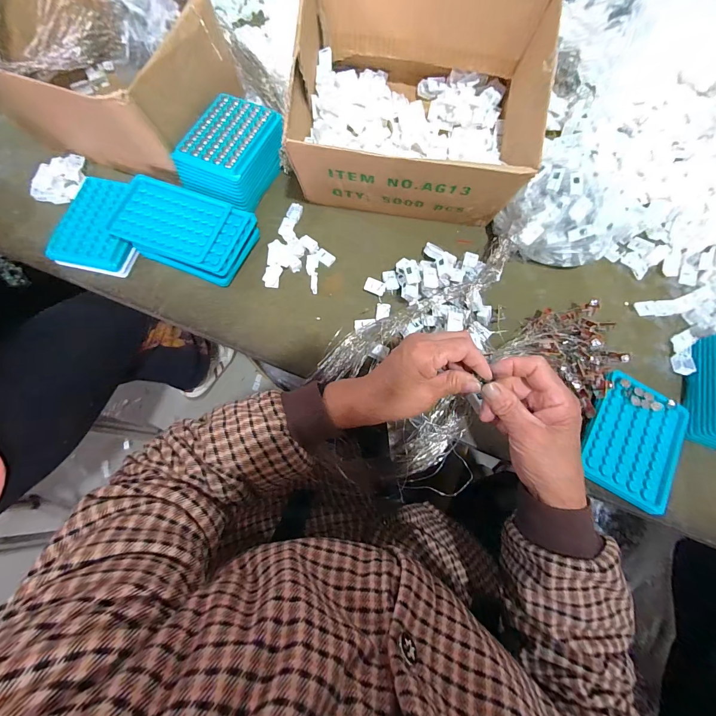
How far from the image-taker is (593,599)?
286 mm

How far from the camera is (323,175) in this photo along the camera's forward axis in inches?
16.10

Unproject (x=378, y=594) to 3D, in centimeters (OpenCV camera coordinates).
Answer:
(1.5, 17.3, 24.7)

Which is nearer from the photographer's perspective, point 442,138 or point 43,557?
point 43,557

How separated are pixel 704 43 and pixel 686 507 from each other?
2.444 ft

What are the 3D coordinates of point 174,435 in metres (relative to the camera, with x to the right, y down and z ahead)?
(-0.169, 0.071, 0.311)

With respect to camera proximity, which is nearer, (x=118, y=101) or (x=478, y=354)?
(x=478, y=354)

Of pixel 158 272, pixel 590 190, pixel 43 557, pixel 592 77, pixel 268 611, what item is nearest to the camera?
pixel 268 611

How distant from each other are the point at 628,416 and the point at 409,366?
291 millimetres

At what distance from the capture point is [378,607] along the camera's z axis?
0.786 feet

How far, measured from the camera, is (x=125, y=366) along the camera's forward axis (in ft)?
2.18

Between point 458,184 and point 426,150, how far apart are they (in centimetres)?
11.8

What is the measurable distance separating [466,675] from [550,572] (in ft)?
0.39

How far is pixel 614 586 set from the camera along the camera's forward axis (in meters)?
0.28

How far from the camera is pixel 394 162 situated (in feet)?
1.23

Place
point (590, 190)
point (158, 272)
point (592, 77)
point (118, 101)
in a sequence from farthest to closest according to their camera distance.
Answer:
point (592, 77) → point (158, 272) → point (590, 190) → point (118, 101)

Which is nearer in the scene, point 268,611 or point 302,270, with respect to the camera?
point 268,611

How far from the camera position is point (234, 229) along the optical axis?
0.44 meters

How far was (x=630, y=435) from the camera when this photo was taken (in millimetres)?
387

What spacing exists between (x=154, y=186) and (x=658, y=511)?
0.70 metres

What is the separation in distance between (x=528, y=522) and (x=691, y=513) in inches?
8.71

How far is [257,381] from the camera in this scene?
113.1 centimetres

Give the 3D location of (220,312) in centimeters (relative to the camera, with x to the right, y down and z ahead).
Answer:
(-17.8, -5.9, 43.6)
